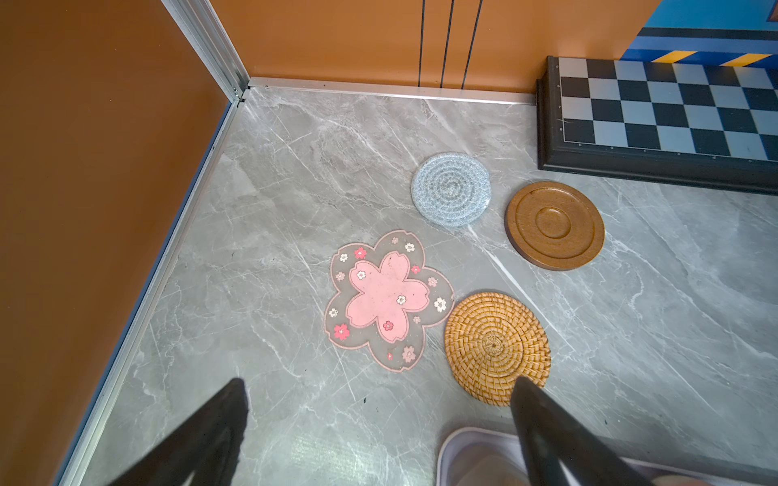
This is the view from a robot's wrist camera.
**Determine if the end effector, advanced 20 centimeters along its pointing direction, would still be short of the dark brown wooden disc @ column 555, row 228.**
Yes.

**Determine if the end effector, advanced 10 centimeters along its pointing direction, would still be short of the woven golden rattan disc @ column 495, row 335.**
Yes.

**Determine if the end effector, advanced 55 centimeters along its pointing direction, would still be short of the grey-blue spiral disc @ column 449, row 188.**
No.

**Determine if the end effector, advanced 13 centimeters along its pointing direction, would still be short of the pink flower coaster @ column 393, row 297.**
Yes.

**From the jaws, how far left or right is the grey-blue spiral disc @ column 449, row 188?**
10.0 centimeters right.

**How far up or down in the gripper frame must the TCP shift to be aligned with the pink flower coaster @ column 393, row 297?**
11.7 centimeters down.

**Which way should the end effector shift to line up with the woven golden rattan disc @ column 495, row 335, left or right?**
Right.

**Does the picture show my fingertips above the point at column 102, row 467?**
Yes.

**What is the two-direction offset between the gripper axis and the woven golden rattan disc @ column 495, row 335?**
13.0 centimeters right, 13.3 centimeters down.

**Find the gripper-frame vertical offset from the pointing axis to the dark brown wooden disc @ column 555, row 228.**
5.2 centimeters down.

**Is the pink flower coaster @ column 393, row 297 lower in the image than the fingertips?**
No.

